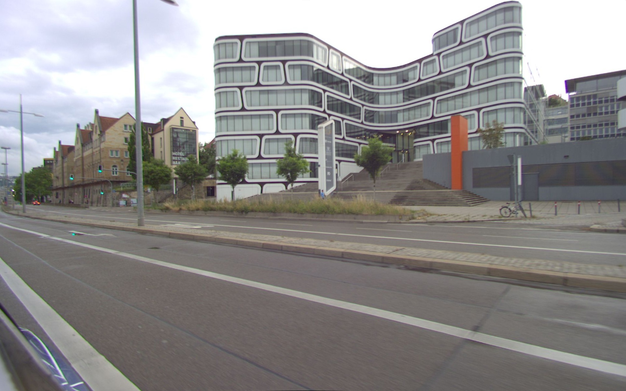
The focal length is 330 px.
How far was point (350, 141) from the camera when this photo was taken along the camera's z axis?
56747 mm

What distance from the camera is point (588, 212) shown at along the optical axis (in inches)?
857

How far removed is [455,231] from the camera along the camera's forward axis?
1553cm

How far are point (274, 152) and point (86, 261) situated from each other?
1607 inches

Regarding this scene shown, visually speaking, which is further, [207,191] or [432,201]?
[207,191]

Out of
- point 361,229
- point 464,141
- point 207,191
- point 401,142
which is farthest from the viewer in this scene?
point 207,191

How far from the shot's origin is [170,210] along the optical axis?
37.9 m

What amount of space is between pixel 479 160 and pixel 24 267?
38617mm

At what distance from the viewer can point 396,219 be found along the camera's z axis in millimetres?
20316

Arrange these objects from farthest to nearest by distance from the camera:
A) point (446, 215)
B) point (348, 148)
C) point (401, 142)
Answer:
point (401, 142)
point (348, 148)
point (446, 215)

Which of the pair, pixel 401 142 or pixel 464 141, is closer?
pixel 464 141

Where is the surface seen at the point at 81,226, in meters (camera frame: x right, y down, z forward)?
(-14.34, 1.98, 20.55)

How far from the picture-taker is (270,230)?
54.2ft

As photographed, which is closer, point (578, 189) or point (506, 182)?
point (578, 189)

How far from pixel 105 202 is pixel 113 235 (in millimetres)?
64928

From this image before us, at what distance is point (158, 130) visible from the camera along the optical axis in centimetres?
7952

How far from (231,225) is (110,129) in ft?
214

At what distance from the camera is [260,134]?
159 ft

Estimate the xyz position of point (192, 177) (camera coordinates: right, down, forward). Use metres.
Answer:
(-13.64, -1.99, 38.34)

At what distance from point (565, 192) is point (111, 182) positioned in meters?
78.4

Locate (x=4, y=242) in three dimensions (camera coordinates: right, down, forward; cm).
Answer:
(-1226, 187, 1313)

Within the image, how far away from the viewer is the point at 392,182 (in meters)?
39.3

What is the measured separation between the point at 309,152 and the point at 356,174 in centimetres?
1092
